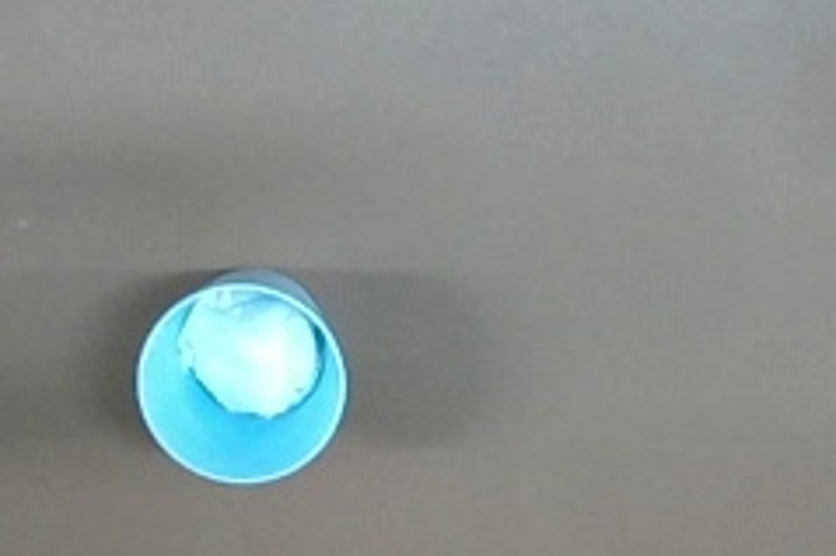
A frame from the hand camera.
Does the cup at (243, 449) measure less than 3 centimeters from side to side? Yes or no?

No

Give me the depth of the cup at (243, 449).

Somewhere near 535 millimeters.

